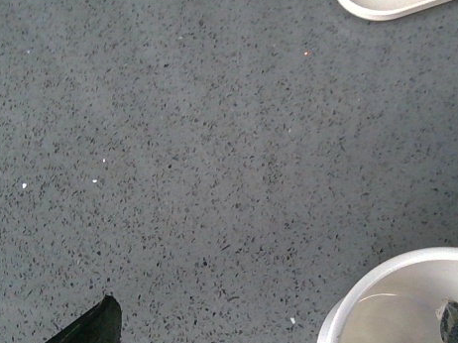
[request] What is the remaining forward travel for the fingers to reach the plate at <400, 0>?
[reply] 10 in
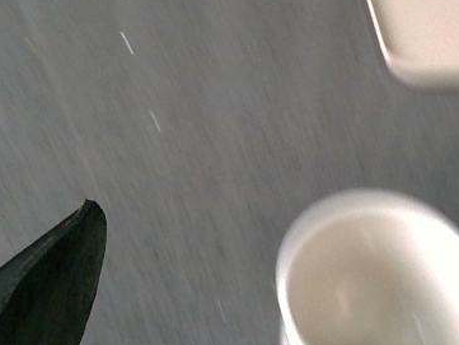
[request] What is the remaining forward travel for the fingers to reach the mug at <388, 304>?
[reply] 5 in
